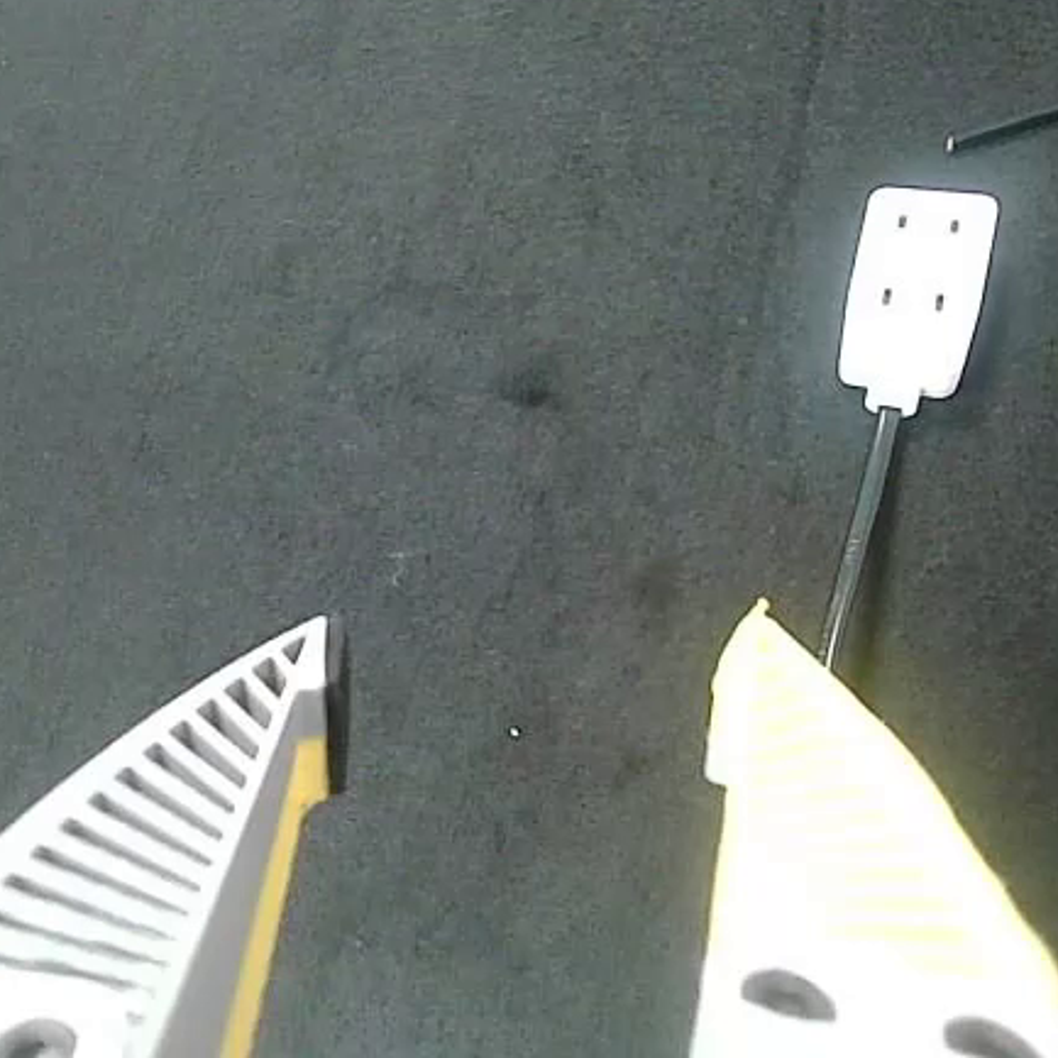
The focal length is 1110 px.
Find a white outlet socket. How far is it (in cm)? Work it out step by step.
Pixel: (919, 291)
Edges: (893, 408), (935, 189)
Apparent size = √((935 - 893)² + (408 - 189)²) = 223 px
Real size ≈ 5.6 cm
Distance = focal length · real size / apparent size = 1110 · 5.6 / 223 = 27.9 cm
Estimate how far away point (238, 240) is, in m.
0.363
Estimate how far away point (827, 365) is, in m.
0.289
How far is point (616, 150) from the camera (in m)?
0.333
